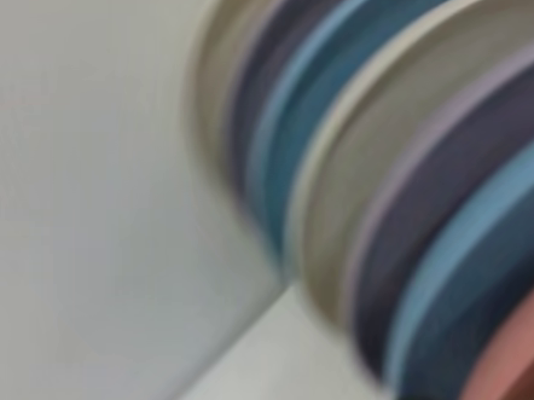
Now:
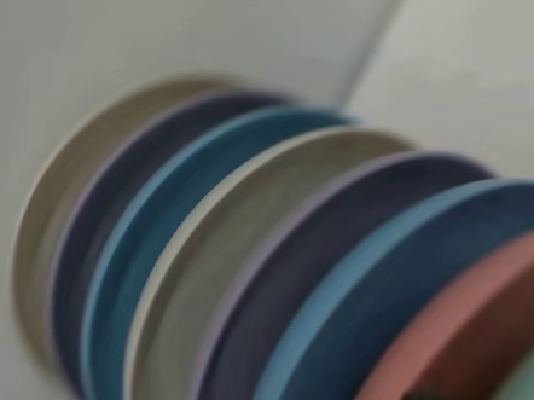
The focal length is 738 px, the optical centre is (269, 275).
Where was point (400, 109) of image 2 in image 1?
out of view
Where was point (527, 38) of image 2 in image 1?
out of view
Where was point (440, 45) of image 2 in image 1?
out of view
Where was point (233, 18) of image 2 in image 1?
out of view
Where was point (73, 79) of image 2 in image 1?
out of view
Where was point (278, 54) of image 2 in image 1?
out of view
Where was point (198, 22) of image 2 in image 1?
out of view
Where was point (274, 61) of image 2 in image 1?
out of view
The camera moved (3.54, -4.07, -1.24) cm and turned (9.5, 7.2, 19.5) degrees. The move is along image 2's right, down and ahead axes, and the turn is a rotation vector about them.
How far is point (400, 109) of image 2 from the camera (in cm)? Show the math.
Match in image 1: out of view, so can't triangulate
Depth by eye ~ 48.4 cm
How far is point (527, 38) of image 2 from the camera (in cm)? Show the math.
Match in image 1: out of view, so can't triangulate
Depth by eye ~ 44.7 cm
